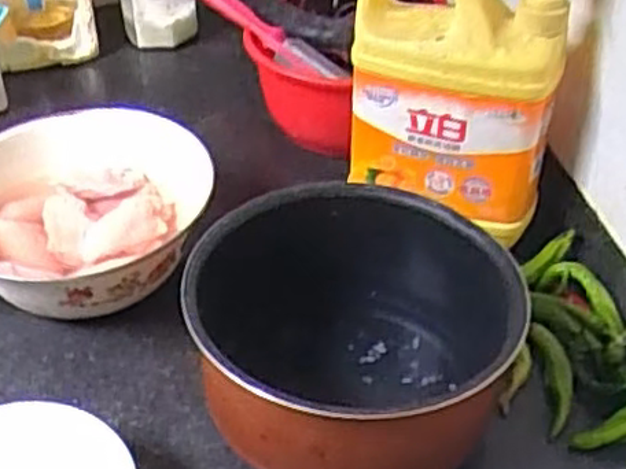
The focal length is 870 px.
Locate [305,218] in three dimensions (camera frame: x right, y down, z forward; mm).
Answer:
(-6, -11, 623)

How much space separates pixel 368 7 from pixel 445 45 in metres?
0.07

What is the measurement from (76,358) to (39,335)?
0.04 m

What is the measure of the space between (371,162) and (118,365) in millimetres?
251

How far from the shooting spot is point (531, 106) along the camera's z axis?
61.7 centimetres

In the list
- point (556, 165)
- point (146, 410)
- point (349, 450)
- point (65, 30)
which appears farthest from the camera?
point (65, 30)

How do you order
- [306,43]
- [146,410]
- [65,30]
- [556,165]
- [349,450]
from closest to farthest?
[349,450]
[146,410]
[556,165]
[306,43]
[65,30]

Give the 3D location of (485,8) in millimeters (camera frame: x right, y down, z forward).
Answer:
(114, -151, 607)

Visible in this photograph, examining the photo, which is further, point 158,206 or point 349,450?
point 158,206

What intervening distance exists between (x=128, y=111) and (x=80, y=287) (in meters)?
0.19

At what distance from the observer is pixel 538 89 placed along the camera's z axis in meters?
0.60

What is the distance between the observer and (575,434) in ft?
1.90

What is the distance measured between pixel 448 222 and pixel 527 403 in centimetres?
13.6

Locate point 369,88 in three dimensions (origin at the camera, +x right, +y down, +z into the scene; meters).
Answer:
(0.041, -0.108, 0.658)

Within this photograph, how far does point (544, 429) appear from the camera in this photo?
59.6 centimetres

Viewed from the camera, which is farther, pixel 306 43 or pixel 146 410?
pixel 306 43

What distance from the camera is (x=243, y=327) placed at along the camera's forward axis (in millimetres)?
669

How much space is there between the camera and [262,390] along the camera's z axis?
1.558ft

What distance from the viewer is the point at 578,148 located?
2.213 ft

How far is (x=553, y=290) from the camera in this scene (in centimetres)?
66.6

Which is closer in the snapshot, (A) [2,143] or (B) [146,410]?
(B) [146,410]

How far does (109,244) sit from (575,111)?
14.34 inches

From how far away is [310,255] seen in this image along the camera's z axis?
0.64 m
